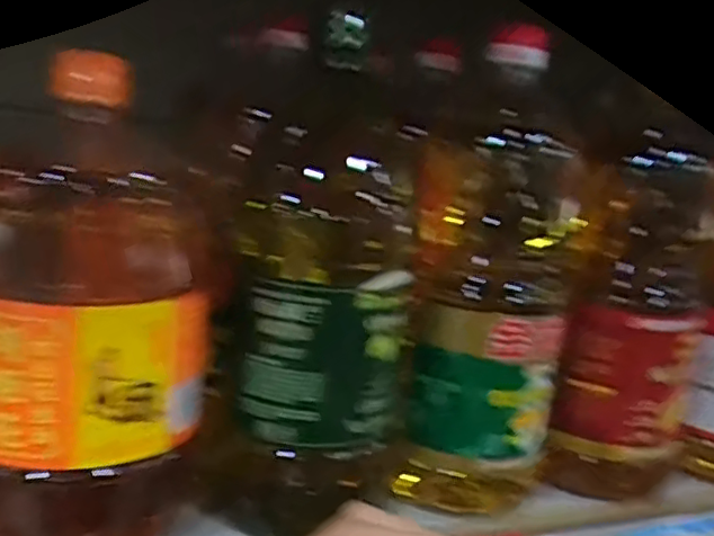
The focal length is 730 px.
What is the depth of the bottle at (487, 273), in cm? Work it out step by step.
Endpoints: (543, 27), (456, 514)
Physical size ≈ 29.6 cm
Apparent size = sqrt((543 - 456)^2 + (514 - 27)^2) = 495 px
Distance from the camera = focal length * physical size / apparent size = 730 * 29.6 / 495 = 43.7 cm
